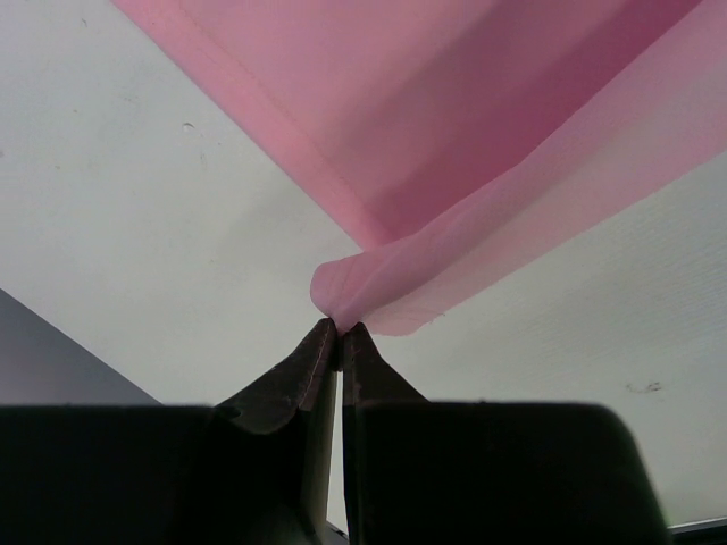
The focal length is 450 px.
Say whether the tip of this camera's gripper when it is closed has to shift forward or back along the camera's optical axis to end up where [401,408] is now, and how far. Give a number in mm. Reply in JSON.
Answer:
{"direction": "back", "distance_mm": 115}

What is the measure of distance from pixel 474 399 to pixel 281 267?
0.456 ft

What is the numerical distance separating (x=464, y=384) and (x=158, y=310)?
0.625 ft

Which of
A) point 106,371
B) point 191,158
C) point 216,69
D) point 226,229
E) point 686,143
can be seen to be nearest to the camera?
point 686,143

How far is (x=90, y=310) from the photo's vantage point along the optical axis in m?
0.284

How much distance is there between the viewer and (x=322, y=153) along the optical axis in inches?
7.62

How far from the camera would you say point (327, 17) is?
16.2 cm

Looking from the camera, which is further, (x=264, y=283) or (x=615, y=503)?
(x=264, y=283)

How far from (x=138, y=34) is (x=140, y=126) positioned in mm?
39

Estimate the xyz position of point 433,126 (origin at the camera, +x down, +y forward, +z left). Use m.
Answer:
(-0.061, 0.178, -0.030)

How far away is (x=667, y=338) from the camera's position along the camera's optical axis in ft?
0.713

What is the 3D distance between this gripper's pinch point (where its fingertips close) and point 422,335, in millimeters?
104

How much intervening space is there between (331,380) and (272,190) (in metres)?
0.122

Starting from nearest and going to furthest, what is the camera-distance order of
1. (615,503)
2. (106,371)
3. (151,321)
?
(615,503) → (151,321) → (106,371)

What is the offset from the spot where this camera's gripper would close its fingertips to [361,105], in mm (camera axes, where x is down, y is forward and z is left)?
(-87, 29, -7)

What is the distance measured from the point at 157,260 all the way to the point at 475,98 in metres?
0.186

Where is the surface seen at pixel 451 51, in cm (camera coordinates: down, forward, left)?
(-8.3, 16.1, -3.4)

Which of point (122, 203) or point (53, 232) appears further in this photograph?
point (53, 232)

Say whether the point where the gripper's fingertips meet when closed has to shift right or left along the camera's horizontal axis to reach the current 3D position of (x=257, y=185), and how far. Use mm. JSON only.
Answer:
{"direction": "left", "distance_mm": 42}

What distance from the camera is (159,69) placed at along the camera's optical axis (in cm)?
18.5

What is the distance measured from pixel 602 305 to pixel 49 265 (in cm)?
31.1

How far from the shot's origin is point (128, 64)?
7.30 inches

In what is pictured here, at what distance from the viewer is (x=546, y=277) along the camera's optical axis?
0.209 m

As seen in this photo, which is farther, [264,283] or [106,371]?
[106,371]

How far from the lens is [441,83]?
167 mm

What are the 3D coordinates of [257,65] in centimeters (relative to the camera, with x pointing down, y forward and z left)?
(-8.6, 17.6, 4.1)

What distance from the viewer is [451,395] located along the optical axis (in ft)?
0.883
